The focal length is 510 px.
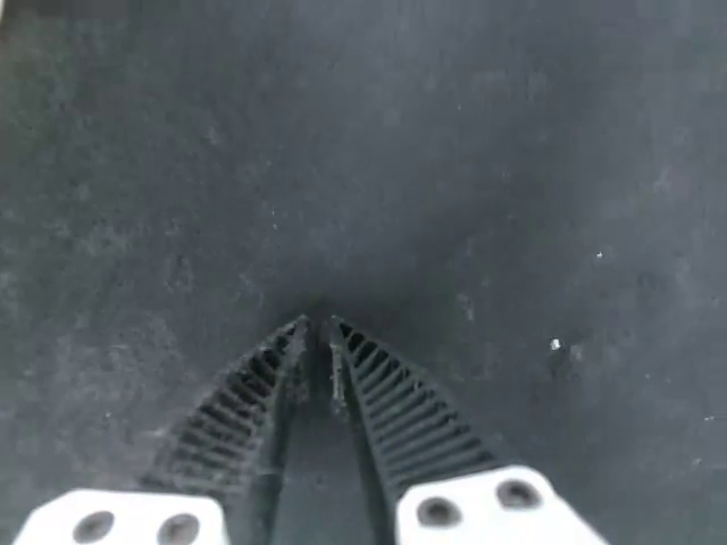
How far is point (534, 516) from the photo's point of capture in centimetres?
7.5

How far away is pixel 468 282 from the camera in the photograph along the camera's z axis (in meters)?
0.14

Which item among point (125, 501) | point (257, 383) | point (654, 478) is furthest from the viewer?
point (654, 478)

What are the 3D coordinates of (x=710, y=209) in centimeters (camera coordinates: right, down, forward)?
(10.8, -1.7, 15.8)

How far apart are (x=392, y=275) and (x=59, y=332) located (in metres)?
0.08

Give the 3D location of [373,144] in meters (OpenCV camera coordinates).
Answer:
(0.004, -0.032, 0.135)

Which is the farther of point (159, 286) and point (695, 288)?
point (695, 288)

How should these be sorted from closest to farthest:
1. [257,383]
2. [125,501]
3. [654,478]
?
[125,501], [257,383], [654,478]

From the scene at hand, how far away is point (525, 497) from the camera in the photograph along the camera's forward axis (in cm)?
8.0

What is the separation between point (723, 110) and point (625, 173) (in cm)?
4.0

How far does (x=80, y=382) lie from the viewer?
0.400ft

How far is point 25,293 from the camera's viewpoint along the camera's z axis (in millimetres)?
123

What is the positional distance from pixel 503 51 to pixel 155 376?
0.12m

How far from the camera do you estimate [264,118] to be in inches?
5.09

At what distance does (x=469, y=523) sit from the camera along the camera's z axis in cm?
7.4

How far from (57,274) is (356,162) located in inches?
3.07

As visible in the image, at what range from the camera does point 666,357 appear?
157 mm

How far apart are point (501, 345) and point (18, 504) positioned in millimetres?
130

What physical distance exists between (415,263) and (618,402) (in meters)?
0.07

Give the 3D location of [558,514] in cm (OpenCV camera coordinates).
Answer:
(2.9, 3.6, 7.5)

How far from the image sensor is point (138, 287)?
0.13 m

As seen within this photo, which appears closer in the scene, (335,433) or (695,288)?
(335,433)

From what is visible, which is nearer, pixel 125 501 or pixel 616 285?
pixel 125 501
